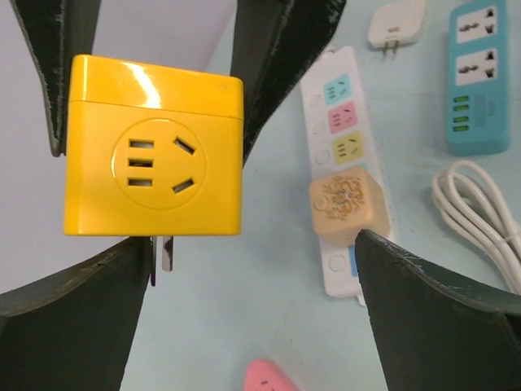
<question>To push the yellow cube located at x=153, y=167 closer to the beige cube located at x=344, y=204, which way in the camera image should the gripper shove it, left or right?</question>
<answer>right</answer>
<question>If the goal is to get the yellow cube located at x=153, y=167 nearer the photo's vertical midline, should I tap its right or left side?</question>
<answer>left</answer>
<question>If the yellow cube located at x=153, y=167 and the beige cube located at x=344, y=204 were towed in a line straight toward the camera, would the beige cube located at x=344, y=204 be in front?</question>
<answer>no</answer>
